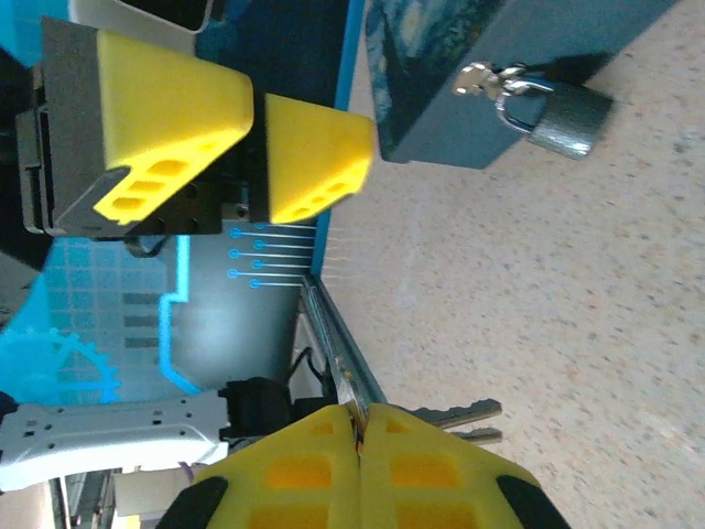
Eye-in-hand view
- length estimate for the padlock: 0.049 m
